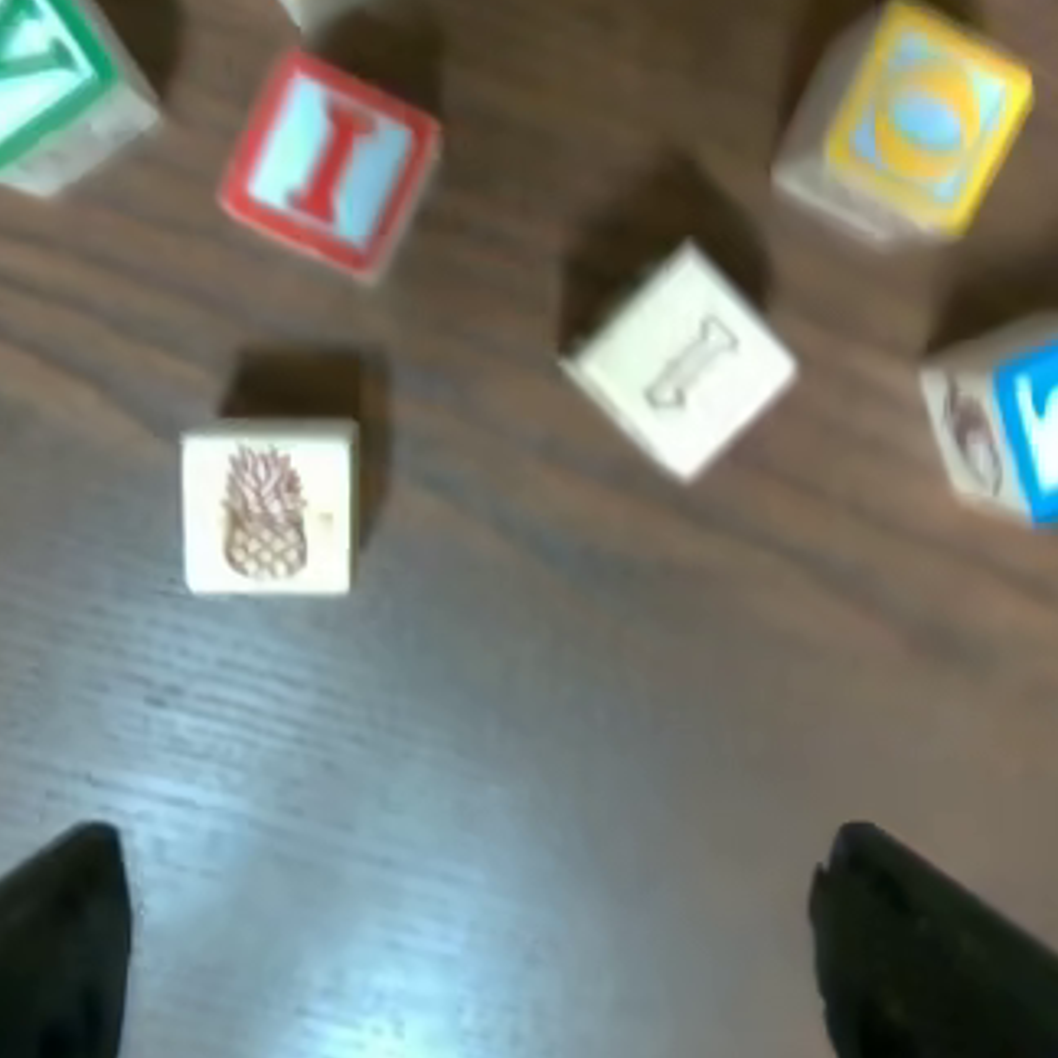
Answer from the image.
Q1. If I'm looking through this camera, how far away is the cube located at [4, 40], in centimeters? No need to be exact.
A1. About 18 cm.

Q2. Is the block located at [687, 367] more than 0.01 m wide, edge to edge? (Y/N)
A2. Y.

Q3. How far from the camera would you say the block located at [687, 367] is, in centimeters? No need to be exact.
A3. About 19 cm.

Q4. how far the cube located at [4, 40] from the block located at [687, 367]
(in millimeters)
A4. About 130 mm.

